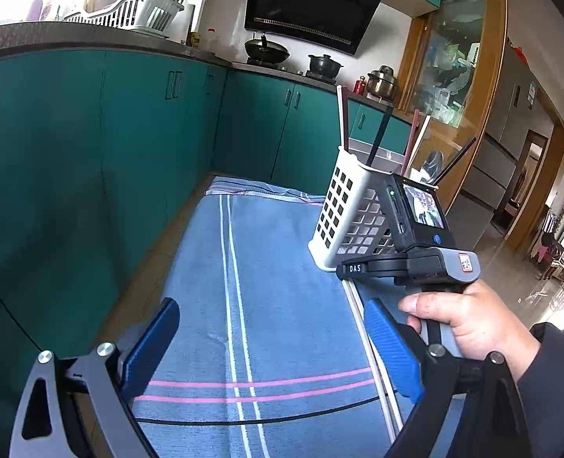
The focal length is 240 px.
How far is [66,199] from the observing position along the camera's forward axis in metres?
0.334

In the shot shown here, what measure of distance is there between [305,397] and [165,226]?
99.3 cm

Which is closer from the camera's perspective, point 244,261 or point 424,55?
point 244,261

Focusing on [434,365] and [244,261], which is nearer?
[434,365]

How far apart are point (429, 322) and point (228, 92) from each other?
1524 millimetres

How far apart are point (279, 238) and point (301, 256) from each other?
4.5cm

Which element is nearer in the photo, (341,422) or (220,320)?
(341,422)

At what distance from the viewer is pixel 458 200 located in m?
1.448

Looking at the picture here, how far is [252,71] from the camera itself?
1.230m

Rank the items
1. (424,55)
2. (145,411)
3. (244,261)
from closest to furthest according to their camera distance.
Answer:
(145,411) < (244,261) < (424,55)

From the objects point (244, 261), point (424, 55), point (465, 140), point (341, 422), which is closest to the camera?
point (341, 422)

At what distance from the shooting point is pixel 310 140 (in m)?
1.475

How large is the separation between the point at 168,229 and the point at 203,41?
1262 millimetres

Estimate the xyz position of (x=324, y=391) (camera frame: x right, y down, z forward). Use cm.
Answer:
(4.1, 14.9, 18.5)

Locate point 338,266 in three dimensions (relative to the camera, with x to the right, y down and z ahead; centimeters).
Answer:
(7.8, 5.0, 32.2)

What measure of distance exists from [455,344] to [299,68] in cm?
199.5

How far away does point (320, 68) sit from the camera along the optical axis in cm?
138.6

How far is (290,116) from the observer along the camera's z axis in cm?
139.0

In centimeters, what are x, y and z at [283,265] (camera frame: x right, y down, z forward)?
(0.3, 4.8, 31.8)

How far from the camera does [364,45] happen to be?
148.4 centimetres

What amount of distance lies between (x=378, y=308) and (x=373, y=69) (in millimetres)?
2140

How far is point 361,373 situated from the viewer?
208 millimetres

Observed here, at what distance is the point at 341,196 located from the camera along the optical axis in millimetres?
289
